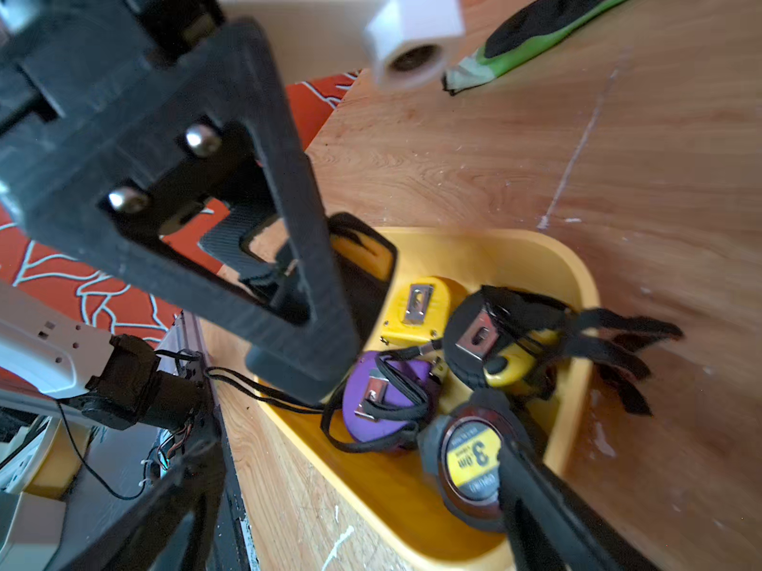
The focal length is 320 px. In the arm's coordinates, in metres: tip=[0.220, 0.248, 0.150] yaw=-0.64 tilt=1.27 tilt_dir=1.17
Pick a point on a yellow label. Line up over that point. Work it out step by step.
Yellow label: at (471, 458)
Spot straight below the gripper: (481, 504)
Offset right in the picture ≈ 0.001 m
Offset up in the picture ≈ 0.017 m
Picture right, in the arm's axes = (cos(yaw), sin(yaw)) = (cos(-0.64), sin(-0.64)) = (0.802, -0.597)
Picture up, in the arm's axes = (-sin(yaw), cos(yaw)) = (0.597, 0.802)
Move = offset right × picture right + offset up × picture up = 0.001 × (0.802, -0.597) + 0.017 × (0.597, 0.802) = (0.011, 0.013) m
Goal = tip + move = (0.220, 0.248) + (0.011, 0.013) = (0.231, 0.261) m
Distance to move = √(0.011² + 0.013²) = 0.017 m
Lined up before the move (within 0.02 m)? 0.017 < 0.02, so yes
